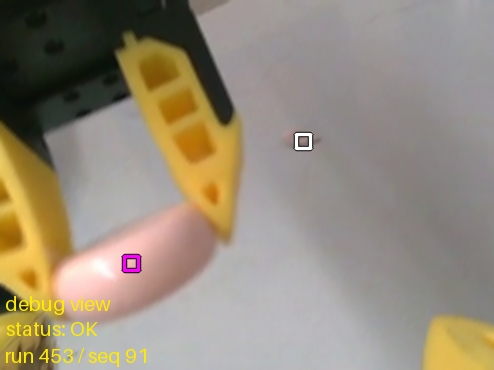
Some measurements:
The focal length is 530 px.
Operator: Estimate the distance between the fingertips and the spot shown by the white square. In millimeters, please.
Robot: 398 mm
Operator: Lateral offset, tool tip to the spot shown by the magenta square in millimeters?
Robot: Left by 27 mm
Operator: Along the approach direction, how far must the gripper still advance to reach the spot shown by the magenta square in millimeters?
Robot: 38 mm
